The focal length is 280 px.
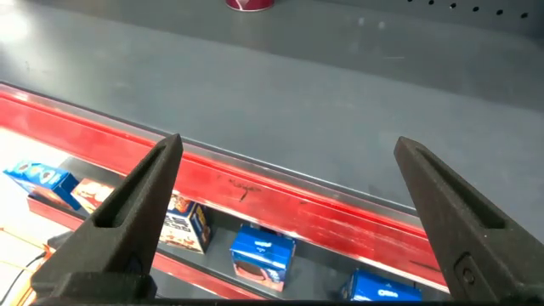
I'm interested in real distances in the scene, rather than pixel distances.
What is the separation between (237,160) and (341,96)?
11.7 centimetres

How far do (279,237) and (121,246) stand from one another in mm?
408

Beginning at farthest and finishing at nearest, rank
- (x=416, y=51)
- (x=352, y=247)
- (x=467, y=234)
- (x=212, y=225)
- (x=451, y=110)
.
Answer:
(x=212, y=225), (x=416, y=51), (x=451, y=110), (x=352, y=247), (x=467, y=234)

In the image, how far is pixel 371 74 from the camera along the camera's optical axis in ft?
0.915

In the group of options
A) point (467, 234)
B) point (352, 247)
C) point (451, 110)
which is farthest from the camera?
point (451, 110)

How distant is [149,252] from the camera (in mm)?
88

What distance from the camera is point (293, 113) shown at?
24.1 cm

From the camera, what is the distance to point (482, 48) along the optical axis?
0.317 meters

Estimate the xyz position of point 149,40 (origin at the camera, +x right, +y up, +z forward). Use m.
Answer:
(-0.139, 0.128, 0.313)

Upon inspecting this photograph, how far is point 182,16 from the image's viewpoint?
349mm

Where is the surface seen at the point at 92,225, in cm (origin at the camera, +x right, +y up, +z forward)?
(-4.8, -2.0, 7.4)

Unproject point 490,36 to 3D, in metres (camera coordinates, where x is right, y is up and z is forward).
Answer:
(0.267, 0.142, 0.335)

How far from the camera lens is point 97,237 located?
71 mm

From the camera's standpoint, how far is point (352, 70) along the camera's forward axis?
0.282 meters

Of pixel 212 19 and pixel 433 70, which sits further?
pixel 212 19

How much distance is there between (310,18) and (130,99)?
0.788ft

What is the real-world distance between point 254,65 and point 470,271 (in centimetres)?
25.4

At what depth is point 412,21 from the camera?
0.355m

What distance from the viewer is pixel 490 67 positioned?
0.291 m

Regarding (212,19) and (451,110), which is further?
(212,19)

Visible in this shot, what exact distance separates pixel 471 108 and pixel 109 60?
35.5 cm

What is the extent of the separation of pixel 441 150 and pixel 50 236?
4.333 ft

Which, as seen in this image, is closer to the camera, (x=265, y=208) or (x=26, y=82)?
(x=265, y=208)
